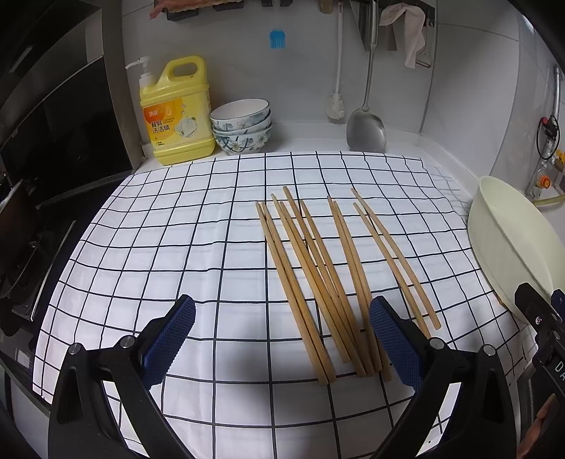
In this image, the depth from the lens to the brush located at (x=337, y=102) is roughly 412 mm.
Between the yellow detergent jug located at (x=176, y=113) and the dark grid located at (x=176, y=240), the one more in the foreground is the dark grid.
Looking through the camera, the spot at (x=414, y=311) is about 186 mm away.
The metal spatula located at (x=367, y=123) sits 382 mm from the camera.
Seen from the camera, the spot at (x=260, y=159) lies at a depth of 373 mm.
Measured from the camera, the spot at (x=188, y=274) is 221 mm away.
